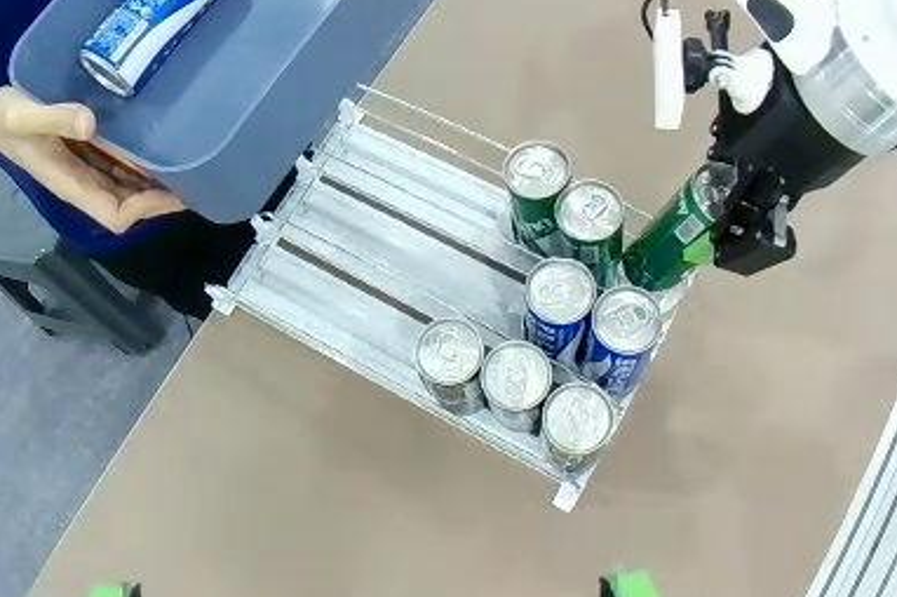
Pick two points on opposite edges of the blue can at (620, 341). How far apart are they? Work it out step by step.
Physical size: about 4.7 cm
Opposite edges: (590, 334), (654, 350)
Size in pixels = sqrt((654 - 590)^2 + (350 - 334)^2) = 66 px
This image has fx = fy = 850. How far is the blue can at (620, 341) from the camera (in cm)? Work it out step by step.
Distance = focal length * physical size / size in pixels = 850 * 4.7 / 66 = 60.5 cm
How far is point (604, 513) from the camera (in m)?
0.683
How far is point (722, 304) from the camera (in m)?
0.717
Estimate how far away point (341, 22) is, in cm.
51.2
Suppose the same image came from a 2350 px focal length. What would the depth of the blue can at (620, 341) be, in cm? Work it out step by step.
Distance = focal length * physical size / size in pixels = 2350 * 4.7 / 66 = 167.3 cm
